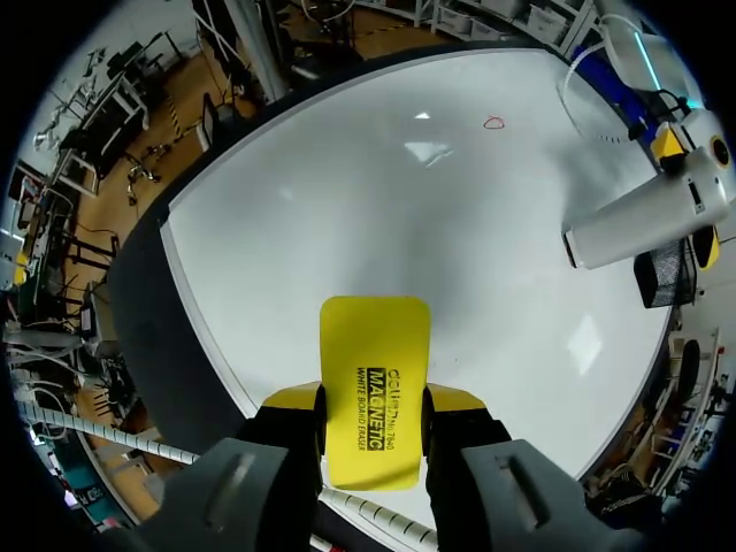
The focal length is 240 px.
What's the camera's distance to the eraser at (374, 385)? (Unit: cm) Roughly 9.5 cm.
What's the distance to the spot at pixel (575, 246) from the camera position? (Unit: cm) Roughly 18.6 cm.
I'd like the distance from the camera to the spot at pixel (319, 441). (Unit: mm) Roughly 76 mm.
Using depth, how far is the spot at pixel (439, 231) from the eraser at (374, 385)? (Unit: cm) Roughly 13.9 cm.
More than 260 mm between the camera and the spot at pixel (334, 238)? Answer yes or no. No.
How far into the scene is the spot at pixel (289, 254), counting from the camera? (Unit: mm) Roughly 190 mm.
